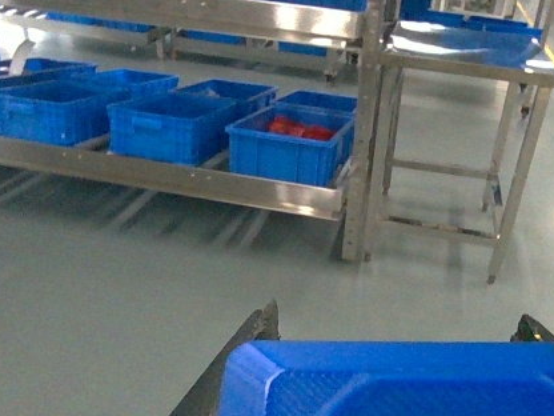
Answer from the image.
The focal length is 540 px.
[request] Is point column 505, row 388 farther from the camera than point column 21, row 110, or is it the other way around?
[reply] point column 21, row 110
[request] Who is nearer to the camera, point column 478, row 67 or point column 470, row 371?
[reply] point column 470, row 371
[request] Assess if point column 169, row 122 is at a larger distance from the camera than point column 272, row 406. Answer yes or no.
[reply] yes
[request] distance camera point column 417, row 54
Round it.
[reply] 1.6 m
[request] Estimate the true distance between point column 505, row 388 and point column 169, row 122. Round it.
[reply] 1.8 m
